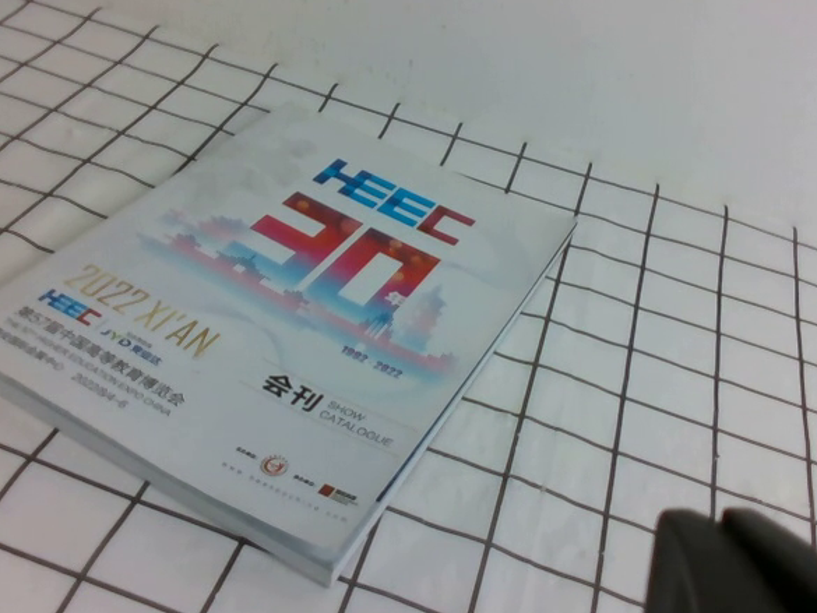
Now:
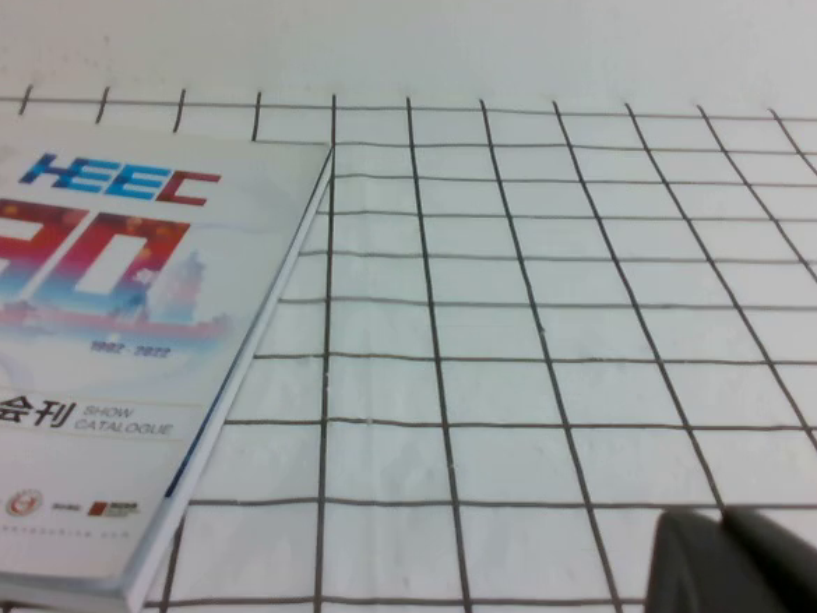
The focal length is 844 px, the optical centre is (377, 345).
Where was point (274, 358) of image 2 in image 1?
[478, 404]
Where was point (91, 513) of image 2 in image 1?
[321, 492]
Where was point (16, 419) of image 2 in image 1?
[278, 394]
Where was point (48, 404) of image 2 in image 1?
[303, 389]
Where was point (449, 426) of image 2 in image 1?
[609, 517]
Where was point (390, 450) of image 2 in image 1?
[554, 520]
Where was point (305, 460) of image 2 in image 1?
[483, 503]
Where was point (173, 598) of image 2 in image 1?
[360, 580]
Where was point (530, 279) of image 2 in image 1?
[719, 402]
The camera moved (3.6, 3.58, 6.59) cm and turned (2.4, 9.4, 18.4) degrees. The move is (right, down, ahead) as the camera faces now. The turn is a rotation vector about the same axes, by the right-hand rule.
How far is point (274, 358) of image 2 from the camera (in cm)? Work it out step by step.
Same point in image 1: (478, 404)
Lens distortion: small
With the camera's turn undone = (478, 404) rotated by (-2.4, -9.4, -18.4) degrees = (360, 426)
Parallax in x = 360 - 274 = 86 px
Pixels from centre = 360 - 377 = -17 px
Depth = (focal length * move right - pixels from centre * move ahead) / parallax = (844 * 3.6 - (-17) * 6.59) / 86 = (3038.4 - (-112.03)) / 86 = 3150.43 / 86 = 36.6 cm
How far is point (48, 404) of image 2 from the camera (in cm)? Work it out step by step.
Same point in image 1: (303, 389)
Lens distortion: small
With the camera's turn undone = (303, 389) rotated by (-2.4, -9.4, -18.4) degrees = (186, 470)
Parallax in x = 186 - 48 = 138 px
Pixels from centre = 186 - 377 = -191 px
Depth = (focal length * move right - pixels from centre * move ahead) / parallax = (844 * 3.6 - (-191) * 6.59) / 138 = (3038.4 - (-1258.69)) / 138 = 4297.09 / 138 = 31.1 cm
